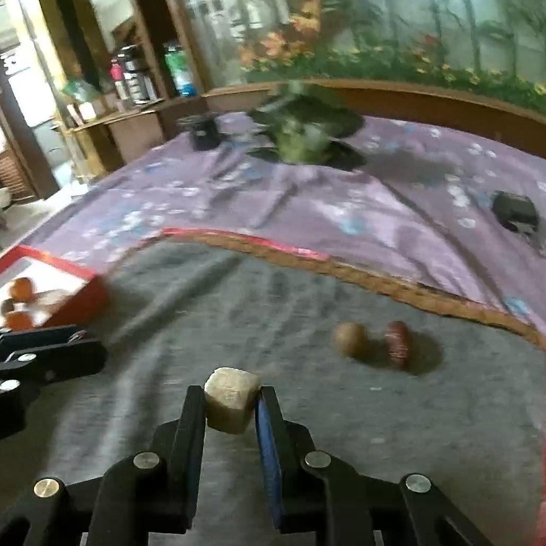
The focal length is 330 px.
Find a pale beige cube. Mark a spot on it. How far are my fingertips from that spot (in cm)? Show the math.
Where the fingertips would meet: pixel (227, 404), depth: about 12.9 cm
Pale beige cube: pixel (230, 399), depth: about 11.1 cm
Forward = object depth - fingertip depth = 11.1 - 12.9 = -1.8 cm
Right of the fingertips: about 0.1 cm
Down from the fingertips: about -0.7 cm
Total distance = sqrt(forward^2 + right^2 + down^2) = sqrt((-1.8)^2 + 0.1^2 + (-0.7)^2) = 1.9 cm
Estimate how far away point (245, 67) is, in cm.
115.5
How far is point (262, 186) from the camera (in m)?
0.383
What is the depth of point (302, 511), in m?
0.063
